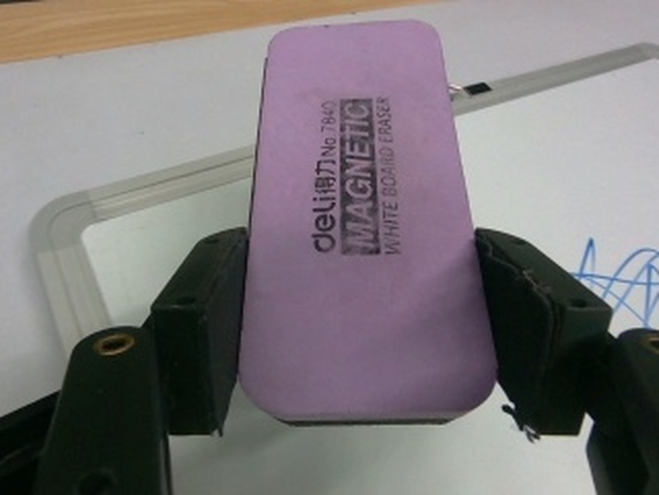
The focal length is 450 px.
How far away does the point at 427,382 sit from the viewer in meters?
0.08

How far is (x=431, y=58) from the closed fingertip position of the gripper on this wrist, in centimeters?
6.0

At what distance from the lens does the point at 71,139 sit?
214 mm

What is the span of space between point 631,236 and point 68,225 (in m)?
0.27

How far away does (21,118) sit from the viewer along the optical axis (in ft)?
0.71

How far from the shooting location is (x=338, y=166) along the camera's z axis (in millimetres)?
98

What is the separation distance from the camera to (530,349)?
2.93 inches

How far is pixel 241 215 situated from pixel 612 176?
21.2cm

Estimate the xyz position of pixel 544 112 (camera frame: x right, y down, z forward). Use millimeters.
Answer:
(134, -84, 280)

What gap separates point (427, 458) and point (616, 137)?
239 mm

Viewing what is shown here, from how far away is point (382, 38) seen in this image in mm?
120

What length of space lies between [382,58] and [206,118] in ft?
0.48

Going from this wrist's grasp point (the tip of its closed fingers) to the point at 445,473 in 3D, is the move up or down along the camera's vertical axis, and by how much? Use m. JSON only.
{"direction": "down", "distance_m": 0.069}

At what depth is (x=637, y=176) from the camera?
0.26 meters

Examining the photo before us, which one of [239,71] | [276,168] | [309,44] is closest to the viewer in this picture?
[276,168]

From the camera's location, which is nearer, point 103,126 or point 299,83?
point 299,83

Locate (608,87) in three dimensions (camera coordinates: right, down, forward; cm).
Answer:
(19.3, -11.1, 31.3)

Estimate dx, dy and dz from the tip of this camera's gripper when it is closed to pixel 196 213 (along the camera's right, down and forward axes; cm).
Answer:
(-6.4, -2.2, 7.7)

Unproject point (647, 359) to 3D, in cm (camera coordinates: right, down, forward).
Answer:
(4.5, 1.6, 6.4)

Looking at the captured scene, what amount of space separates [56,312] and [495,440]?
0.535 ft

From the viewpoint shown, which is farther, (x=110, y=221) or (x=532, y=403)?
(x=110, y=221)

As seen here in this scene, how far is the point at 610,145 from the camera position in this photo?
27.4 cm

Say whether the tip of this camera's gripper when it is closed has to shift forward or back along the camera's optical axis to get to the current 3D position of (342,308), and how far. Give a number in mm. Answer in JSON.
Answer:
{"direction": "back", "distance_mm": 28}

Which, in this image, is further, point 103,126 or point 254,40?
point 254,40

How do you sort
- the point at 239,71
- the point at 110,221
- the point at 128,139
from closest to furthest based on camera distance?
the point at 110,221
the point at 128,139
the point at 239,71

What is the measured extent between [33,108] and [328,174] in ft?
0.66

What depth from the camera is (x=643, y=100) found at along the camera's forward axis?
0.31m
